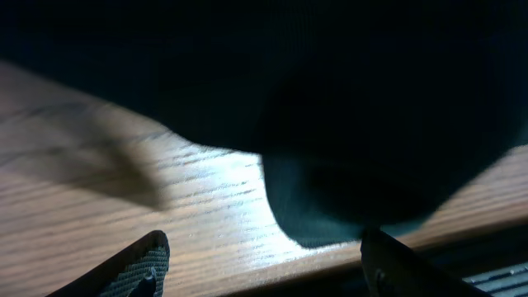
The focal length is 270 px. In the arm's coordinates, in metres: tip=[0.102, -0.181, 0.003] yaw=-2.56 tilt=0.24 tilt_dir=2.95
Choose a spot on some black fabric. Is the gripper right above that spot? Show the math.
Black fabric: at (367, 90)
Spot straight below the gripper: (256, 206)
Gap right in the image ≈ 0.036 m
Gap up in the image ≈ 0.049 m
Image right, in the arm's axes = (cos(yaw), sin(yaw)) = (cos(-2.56), sin(-2.56)) = (-0.836, -0.549)
Image up, in the arm's axes = (-sin(yaw), cos(yaw)) = (0.549, -0.836)
Move = gap right · image right + gap up · image up = 0.036 · (-0.836, -0.549) + 0.049 · (0.549, -0.836) = (-0.003, -0.061) m
Target = tip + move = (0.102, -0.181) + (-0.003, -0.061) = (0.099, -0.242) m
Length of the move = √((-0.003)² + (-0.061)²) = 0.061 m
Lined up (within 0.02 m)? 0.061 ≥ 0.02, so no
